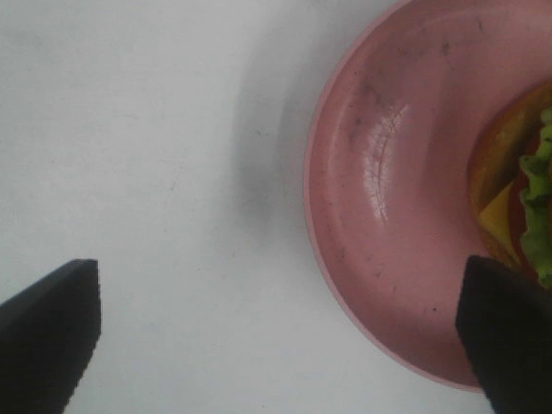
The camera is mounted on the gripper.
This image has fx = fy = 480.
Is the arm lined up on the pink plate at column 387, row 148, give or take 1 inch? No
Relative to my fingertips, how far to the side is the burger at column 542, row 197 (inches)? 4.4 inches right
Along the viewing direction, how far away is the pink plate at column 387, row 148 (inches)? Roughly 10.2 inches
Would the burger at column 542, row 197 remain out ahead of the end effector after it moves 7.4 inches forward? No
